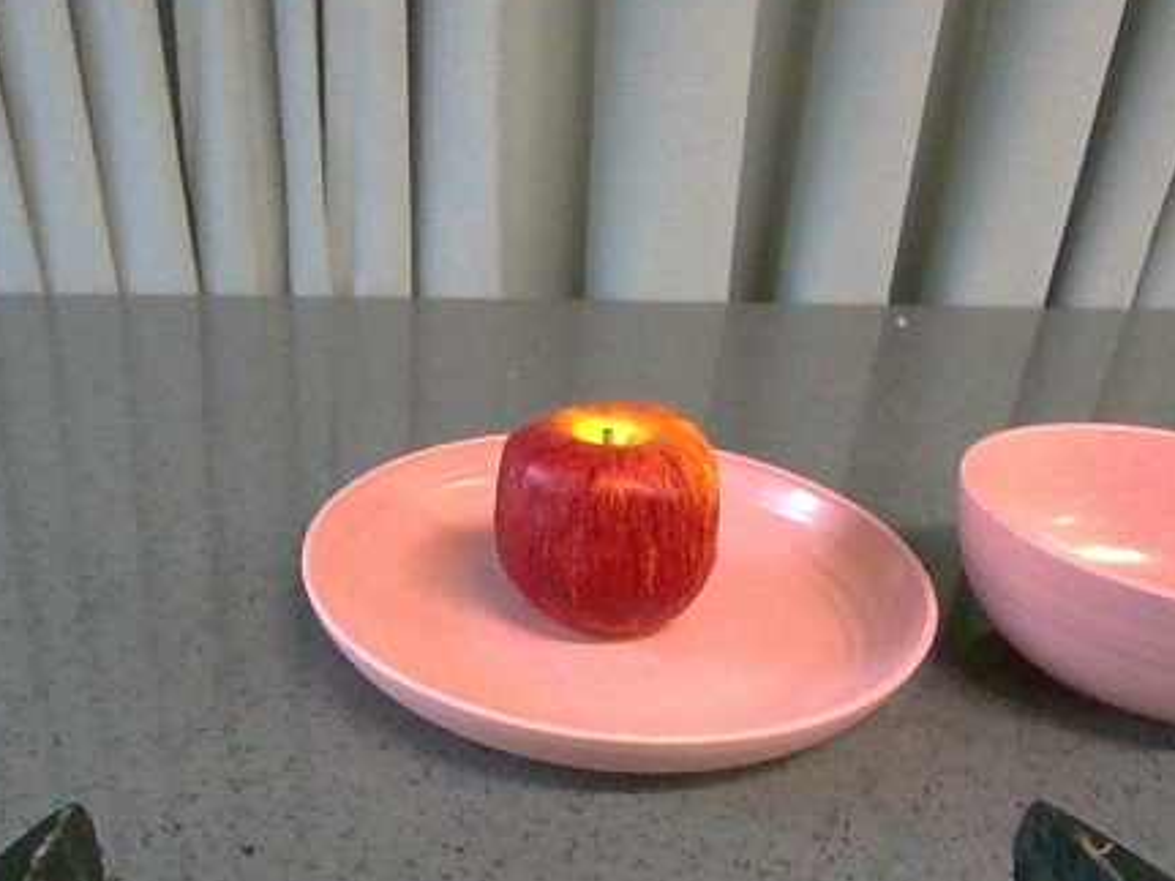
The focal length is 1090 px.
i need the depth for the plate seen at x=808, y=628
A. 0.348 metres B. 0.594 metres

A. 0.348 metres

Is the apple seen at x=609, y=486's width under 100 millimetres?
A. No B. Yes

B. Yes

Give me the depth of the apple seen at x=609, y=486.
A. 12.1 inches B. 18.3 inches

A. 12.1 inches

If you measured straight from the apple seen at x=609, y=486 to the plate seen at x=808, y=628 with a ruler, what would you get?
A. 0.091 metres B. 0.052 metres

A. 0.091 metres

